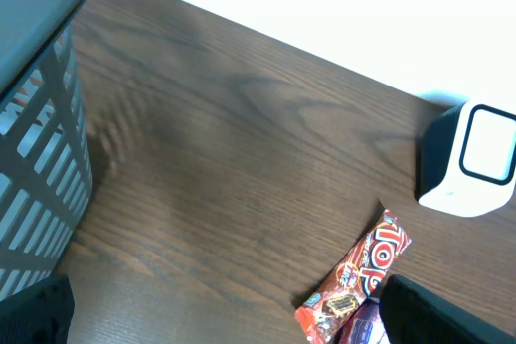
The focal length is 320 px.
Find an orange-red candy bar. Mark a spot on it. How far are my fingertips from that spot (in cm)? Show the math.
Where the fingertips would meet: at (222, 293), depth ≈ 9.5 cm
Orange-red candy bar: at (355, 277), depth ≈ 34.5 cm
Forward = object depth - fingertip depth = 34.5 - 9.5 = 25.0 cm
Right of the fingertips ≈ 14.0 cm
Down from the fingertips ≈ 7.3 cm
Straight-line distance = √(forward² + right² + down²) = √(25.0² + 14.0² + 7.3²) = 29.6 cm
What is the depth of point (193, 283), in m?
0.330
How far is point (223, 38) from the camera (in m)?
0.431
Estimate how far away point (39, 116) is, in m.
0.160
